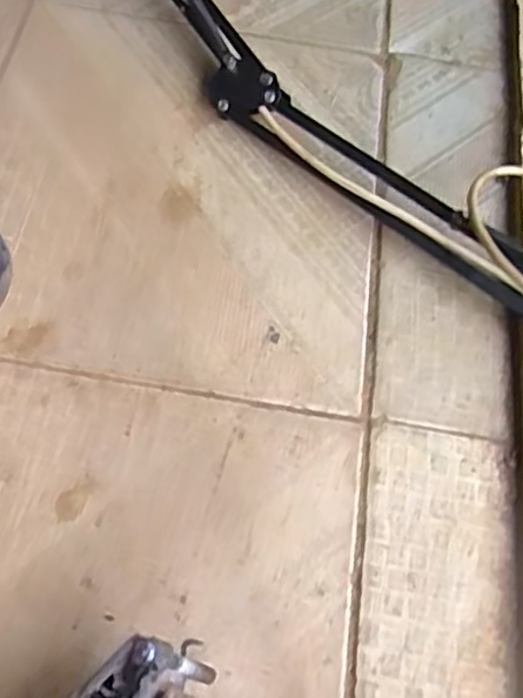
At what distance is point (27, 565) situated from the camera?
0.408 m

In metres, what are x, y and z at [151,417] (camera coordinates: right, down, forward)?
(-0.068, 0.038, 0.437)

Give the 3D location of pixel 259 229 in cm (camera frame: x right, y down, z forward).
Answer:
(-0.2, -8.5, 47.8)

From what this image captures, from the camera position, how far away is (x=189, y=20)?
1.657 feet

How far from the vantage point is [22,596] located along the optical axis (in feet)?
1.323

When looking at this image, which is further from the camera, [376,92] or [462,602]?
[376,92]

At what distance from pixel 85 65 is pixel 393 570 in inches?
16.23

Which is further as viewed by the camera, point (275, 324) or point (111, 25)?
point (111, 25)

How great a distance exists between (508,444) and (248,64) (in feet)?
1.019

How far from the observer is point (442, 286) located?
1.566 feet

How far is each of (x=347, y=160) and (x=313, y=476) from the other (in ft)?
0.705

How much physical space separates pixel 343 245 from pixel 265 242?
0.055 meters

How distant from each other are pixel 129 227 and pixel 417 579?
0.919 ft

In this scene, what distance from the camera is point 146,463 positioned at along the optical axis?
430mm

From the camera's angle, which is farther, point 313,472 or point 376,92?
point 376,92

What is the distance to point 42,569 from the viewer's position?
408 millimetres

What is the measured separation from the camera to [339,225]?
48.3 centimetres

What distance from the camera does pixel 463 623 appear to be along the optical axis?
0.423m

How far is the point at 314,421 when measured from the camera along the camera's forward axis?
1.459 feet

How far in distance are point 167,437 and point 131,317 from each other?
3.13 inches

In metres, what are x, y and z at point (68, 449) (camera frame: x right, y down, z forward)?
(-0.115, 0.056, 0.429)

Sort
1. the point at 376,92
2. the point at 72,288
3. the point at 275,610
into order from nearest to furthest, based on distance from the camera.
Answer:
1. the point at 275,610
2. the point at 72,288
3. the point at 376,92

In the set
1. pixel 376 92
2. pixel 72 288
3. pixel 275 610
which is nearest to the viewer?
pixel 275 610
